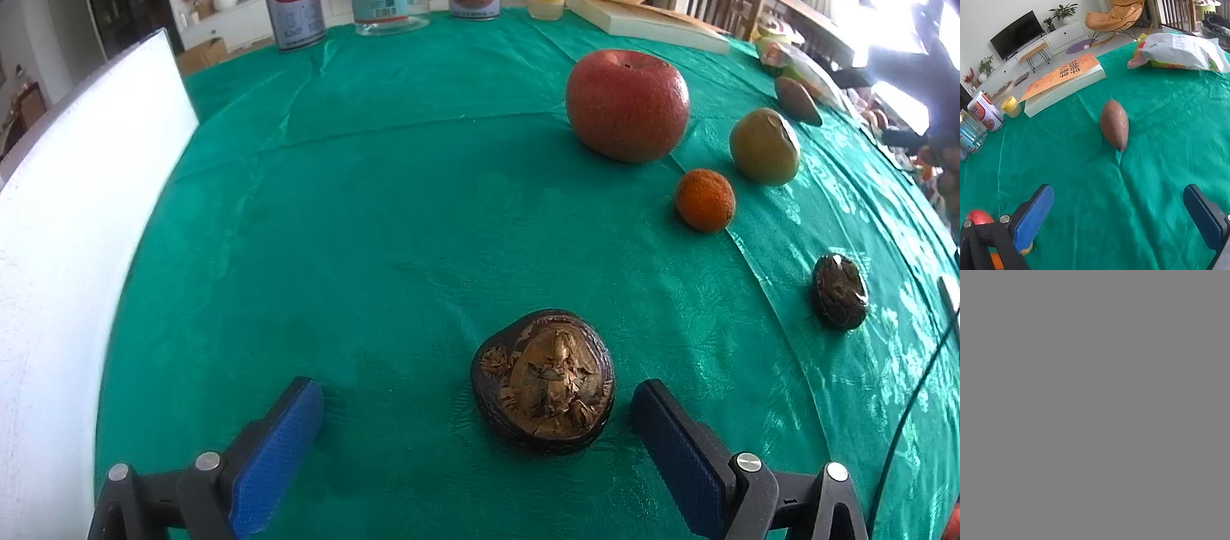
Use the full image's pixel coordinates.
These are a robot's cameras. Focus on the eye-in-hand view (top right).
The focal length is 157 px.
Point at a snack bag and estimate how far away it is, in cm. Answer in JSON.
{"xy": [1178, 52], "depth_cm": 25.4}
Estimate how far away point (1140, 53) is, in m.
0.28
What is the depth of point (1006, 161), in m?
0.27
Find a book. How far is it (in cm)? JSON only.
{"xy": [1065, 80], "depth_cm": 30.9}
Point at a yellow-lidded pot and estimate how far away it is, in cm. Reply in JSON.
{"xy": [1012, 107], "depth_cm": 33.7}
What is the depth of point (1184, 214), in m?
0.14
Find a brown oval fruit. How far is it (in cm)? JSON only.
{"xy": [1115, 124], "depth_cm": 20.2}
